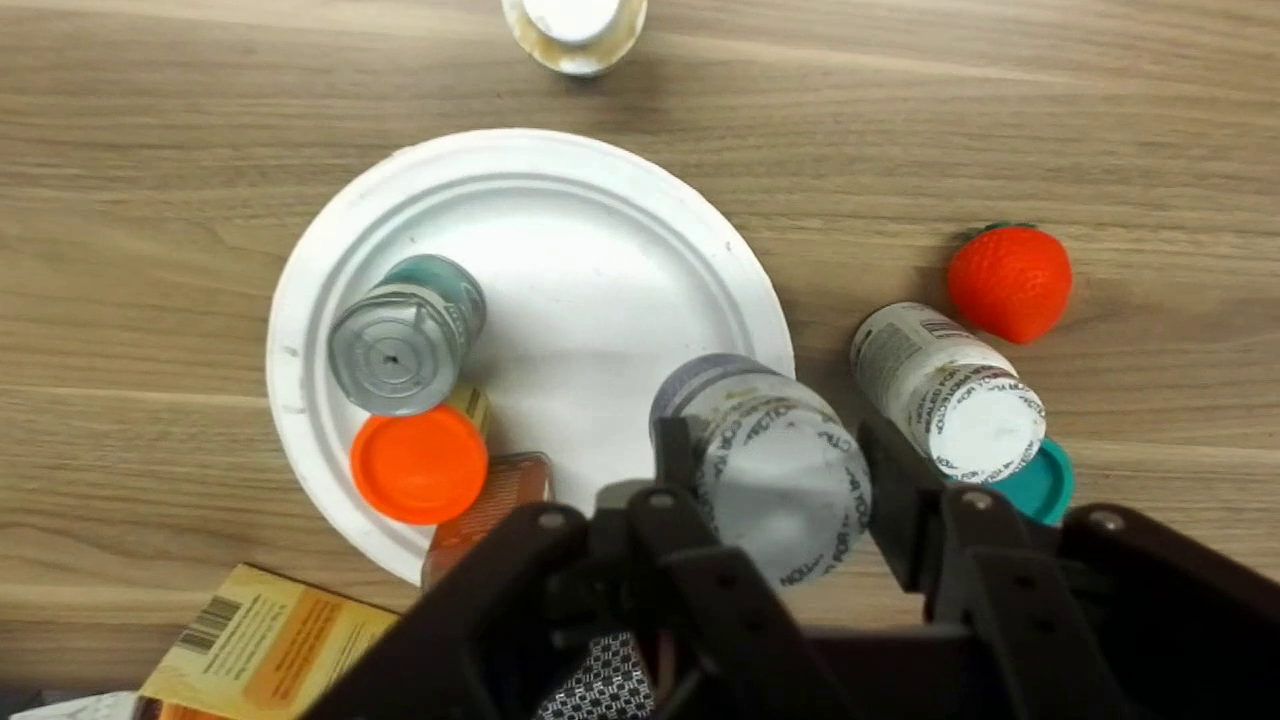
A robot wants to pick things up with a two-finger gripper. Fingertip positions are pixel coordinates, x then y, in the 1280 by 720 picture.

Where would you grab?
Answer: [[891, 444], [1014, 327]]

